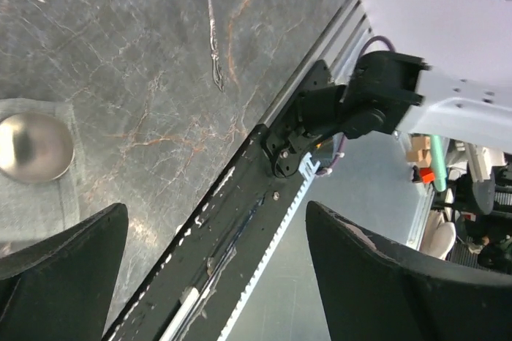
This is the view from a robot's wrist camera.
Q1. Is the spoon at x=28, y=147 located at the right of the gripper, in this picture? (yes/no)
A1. No.

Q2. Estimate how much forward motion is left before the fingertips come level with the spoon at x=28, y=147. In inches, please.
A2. Approximately 2.6 in.

